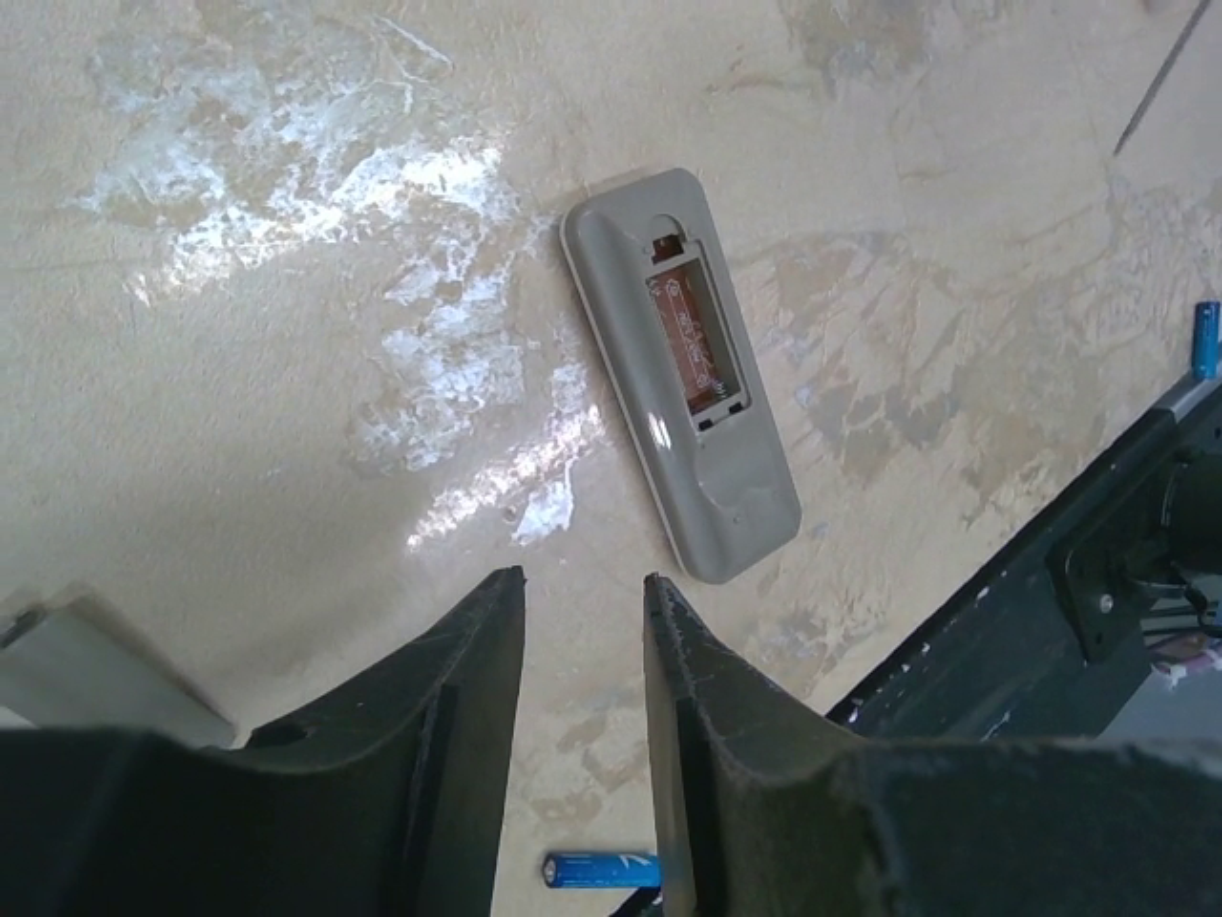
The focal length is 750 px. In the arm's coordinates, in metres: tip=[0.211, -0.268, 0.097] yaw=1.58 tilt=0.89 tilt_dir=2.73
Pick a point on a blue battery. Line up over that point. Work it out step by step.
Blue battery: pixel (566, 870)
Spot straight below the gripper: (463, 532)
Gap right in the picture ~ 0.033 m
Gap up in the picture ~ -0.114 m
Picture right, in the arm's axes = (cos(yaw), sin(yaw)) = (cos(1.58), sin(1.58)) = (-0.009, 1.000)
Picture up, in the arm's axes = (-sin(yaw), cos(yaw)) = (-1.000, -0.009)
Move = gap right * picture right + gap up * picture up = 0.033 * (-0.009, 1.000) + (-0.114) * (-1.000, -0.009) = (0.114, 0.034) m
Target = tip + move = (0.211, -0.268) + (0.114, 0.034) = (0.325, -0.234) m
Length of the move = sqrt(0.114**2 + 0.034**2) = 0.119 m
Lined up before moving (within 0.02 m)? 0.119 >= 0.02, so no
